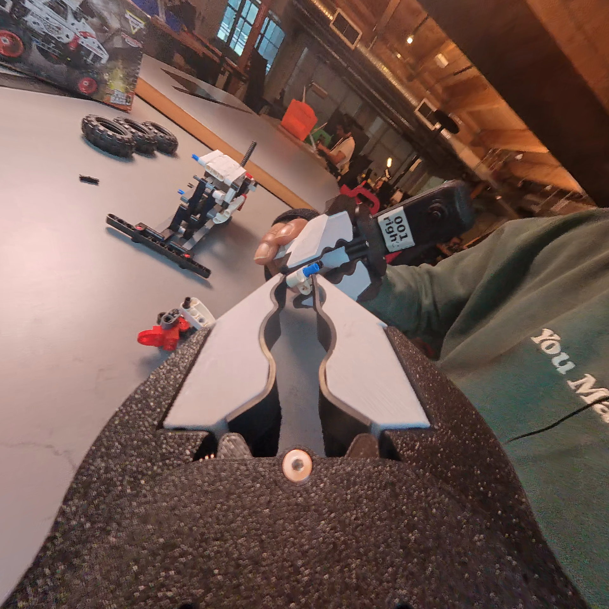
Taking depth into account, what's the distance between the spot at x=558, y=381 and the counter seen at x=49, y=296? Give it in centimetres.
38.2
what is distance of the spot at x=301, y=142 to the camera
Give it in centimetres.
282.2
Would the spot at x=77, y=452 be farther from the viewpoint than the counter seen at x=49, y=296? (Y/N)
N.
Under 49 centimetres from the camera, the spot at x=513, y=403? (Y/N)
Y.
